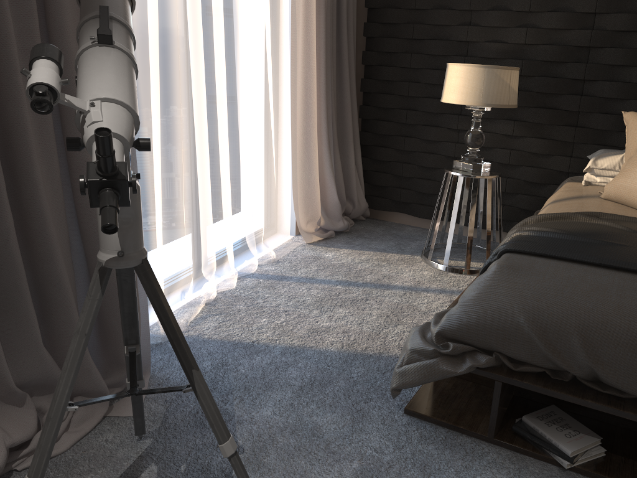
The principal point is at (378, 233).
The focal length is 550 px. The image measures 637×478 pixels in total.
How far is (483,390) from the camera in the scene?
211cm

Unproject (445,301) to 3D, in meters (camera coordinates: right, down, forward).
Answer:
(0.36, 0.37, 2.96)

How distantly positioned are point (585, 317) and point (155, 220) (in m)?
1.70

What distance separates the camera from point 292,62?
3.31 metres

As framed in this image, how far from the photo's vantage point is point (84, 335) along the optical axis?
1171 millimetres

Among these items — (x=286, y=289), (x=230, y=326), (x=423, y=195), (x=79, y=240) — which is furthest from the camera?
(x=423, y=195)

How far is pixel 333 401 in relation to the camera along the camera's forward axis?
2.02 metres

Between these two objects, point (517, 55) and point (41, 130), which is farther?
point (517, 55)

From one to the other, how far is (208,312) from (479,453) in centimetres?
147

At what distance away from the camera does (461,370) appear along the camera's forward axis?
1780mm

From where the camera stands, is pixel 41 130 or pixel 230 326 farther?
pixel 230 326

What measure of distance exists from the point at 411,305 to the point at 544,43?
6.46ft

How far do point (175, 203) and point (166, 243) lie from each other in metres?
0.19

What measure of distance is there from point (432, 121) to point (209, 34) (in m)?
1.93

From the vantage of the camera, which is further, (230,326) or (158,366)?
(230,326)

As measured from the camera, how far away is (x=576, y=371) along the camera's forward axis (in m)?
1.70

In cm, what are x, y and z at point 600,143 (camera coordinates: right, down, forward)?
(144, -59, 356)

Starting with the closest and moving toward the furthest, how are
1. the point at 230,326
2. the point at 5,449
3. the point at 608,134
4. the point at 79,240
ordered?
1. the point at 5,449
2. the point at 79,240
3. the point at 230,326
4. the point at 608,134

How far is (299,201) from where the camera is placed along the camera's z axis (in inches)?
145

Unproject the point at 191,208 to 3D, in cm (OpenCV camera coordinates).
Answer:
(-88, -12, 257)

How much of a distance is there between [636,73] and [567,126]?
498 millimetres

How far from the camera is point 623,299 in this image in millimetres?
1696

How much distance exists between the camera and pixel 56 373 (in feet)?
5.54
